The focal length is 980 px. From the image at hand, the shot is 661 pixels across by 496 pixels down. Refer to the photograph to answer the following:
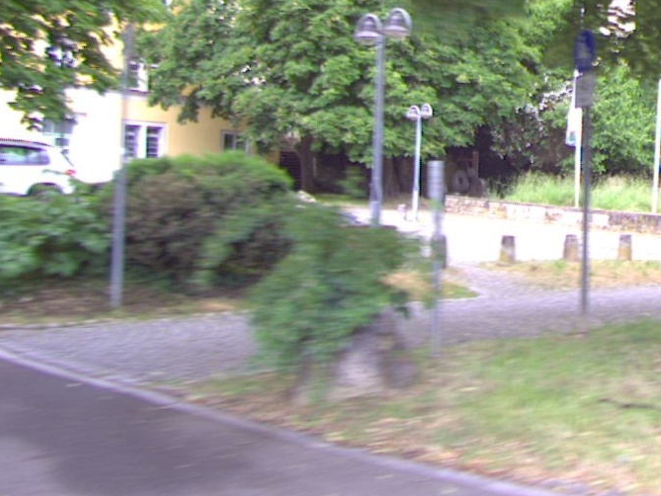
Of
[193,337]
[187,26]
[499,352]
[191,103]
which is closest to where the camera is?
[499,352]

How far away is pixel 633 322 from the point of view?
365 inches

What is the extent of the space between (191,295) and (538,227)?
62.1 feet

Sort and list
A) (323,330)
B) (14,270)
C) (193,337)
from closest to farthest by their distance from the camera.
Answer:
(323,330) → (193,337) → (14,270)

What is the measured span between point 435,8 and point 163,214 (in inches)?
221

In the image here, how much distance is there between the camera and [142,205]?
11.3 m

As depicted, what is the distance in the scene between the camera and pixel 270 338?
5942 millimetres

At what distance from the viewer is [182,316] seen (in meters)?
10.3

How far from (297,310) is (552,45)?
505 cm

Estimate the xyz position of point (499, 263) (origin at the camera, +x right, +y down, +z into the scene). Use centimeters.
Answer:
(275, 26, 1587)

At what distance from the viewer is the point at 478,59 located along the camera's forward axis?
38.4m

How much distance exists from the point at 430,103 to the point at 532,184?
7.94 meters

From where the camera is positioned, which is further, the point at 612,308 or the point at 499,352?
the point at 612,308

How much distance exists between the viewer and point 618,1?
1015 cm

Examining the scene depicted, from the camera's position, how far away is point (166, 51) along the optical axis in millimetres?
41834

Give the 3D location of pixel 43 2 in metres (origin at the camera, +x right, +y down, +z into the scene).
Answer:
(-6.38, -5.46, 24.40)

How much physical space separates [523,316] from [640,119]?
36455 mm

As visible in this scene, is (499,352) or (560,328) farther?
(560,328)

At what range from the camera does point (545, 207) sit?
33.5 m

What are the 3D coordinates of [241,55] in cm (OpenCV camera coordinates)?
(-330, -726, 3998)

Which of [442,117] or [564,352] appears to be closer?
[564,352]

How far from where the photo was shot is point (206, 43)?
43508 millimetres

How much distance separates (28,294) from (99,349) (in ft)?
8.18
